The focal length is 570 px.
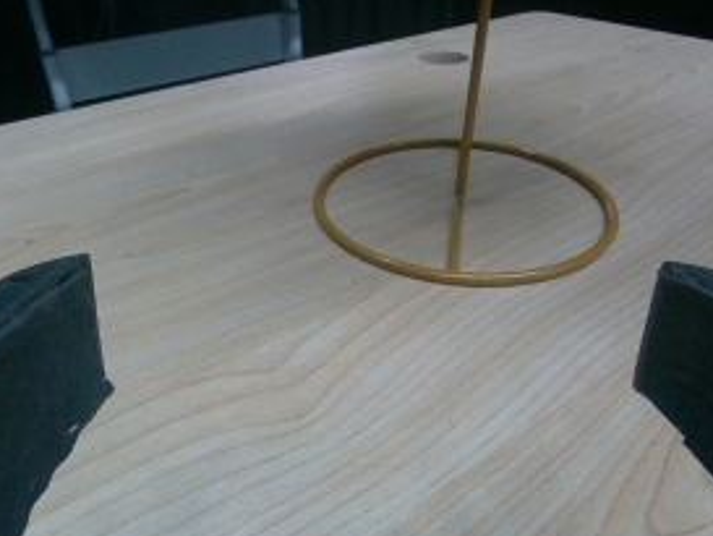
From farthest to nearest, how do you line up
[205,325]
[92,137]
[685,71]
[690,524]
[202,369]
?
[685,71] → [92,137] → [205,325] → [202,369] → [690,524]

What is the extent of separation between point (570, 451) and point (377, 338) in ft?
0.255

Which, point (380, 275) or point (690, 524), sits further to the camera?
point (380, 275)

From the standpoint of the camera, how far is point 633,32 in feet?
2.083

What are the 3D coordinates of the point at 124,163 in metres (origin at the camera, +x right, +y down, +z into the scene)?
(-0.154, -0.069, 0.362)

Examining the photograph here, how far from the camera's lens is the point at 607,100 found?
45.2 cm

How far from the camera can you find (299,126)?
41.3 cm

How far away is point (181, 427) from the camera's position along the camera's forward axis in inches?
7.32

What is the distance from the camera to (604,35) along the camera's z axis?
623 millimetres

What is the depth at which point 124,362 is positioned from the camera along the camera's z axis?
21.1cm

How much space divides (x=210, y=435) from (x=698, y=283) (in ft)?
0.487

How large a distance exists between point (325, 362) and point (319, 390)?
0.014 metres

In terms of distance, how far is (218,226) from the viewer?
0.294 meters

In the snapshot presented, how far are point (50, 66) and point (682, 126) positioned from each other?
1.494 m

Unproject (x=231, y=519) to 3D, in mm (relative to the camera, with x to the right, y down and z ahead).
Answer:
(-36, 72, 160)

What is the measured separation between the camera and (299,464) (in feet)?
0.576
